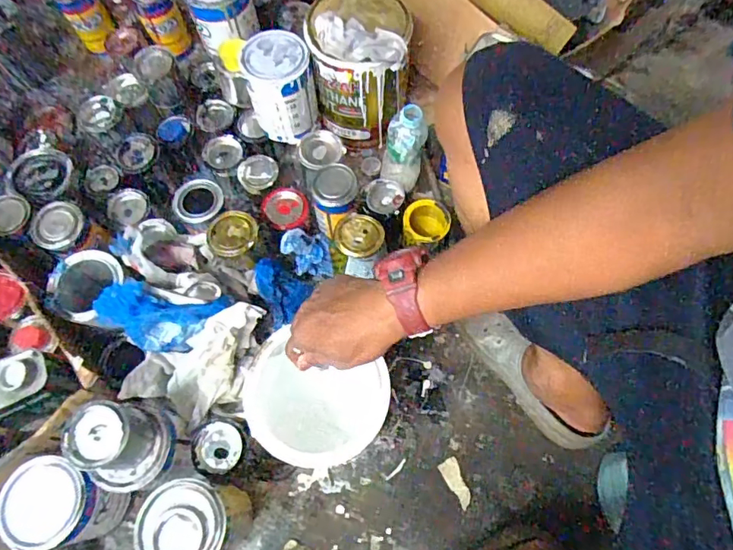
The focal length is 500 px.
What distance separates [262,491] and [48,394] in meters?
0.30

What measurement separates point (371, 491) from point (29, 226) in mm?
626

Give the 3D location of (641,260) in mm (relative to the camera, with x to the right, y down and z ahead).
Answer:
(189, -10, 347)

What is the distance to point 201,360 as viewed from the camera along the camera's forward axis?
69.7 cm

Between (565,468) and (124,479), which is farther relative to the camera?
(565,468)

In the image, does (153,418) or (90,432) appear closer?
(90,432)

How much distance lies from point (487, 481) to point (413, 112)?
531 mm

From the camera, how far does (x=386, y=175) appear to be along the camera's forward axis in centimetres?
82.8

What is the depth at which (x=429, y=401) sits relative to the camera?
0.76m

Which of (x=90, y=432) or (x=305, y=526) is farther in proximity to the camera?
(x=305, y=526)

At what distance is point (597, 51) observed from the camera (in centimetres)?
93.0

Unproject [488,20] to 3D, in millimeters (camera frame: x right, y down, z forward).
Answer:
(187, -389, 771)

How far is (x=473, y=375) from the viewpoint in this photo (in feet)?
2.55

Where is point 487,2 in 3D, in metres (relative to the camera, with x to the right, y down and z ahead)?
(0.180, -0.406, 0.751)

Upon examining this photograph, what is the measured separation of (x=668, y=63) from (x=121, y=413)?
1.07 metres

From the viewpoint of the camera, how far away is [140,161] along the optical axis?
31.68 inches

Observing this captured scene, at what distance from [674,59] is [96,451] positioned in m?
1.11

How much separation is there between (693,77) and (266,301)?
89.1 cm

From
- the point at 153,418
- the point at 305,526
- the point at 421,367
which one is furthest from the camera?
the point at 421,367

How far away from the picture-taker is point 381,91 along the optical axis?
0.79 m

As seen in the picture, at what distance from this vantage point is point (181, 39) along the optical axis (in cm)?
95.1

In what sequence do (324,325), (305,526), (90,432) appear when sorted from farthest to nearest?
(305,526) > (90,432) > (324,325)

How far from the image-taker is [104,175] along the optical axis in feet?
2.71
